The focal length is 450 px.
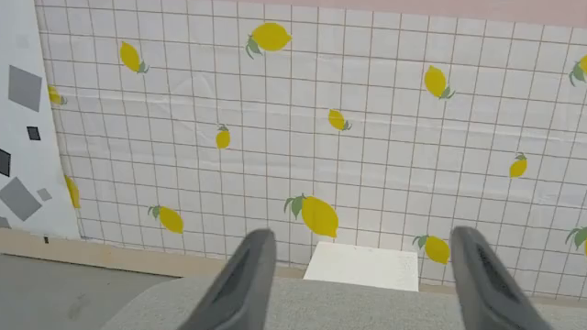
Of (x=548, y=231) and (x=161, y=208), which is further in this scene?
(x=161, y=208)

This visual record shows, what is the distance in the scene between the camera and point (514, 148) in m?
0.804

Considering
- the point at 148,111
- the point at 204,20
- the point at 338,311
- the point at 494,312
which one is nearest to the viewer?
the point at 494,312

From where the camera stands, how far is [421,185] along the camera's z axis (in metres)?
0.865

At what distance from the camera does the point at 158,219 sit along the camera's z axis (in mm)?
1028

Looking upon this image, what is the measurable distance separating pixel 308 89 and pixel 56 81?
0.516 meters

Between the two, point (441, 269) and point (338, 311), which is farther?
point (441, 269)

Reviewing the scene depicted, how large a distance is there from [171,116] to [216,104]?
0.331 feet

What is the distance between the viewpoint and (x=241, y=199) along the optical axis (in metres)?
0.964

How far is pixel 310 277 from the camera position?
2.732ft

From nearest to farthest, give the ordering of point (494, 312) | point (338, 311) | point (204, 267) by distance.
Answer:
1. point (494, 312)
2. point (338, 311)
3. point (204, 267)

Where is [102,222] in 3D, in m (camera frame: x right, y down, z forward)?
(-0.436, 0.132, 1.065)

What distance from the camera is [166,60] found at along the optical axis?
89.9cm

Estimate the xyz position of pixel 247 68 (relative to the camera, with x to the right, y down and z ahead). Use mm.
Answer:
(-84, -181, 871)

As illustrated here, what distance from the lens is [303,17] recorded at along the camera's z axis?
2.685 ft

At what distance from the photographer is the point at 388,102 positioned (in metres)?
0.831

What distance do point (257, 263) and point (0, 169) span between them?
1.180 metres

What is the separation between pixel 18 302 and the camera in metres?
1.007

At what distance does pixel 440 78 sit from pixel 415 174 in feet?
0.612

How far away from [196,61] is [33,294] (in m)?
0.645

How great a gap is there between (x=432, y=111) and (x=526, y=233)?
0.317 m

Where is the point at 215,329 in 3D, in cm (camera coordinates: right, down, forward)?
(-1.4, 2.9, 7.8)
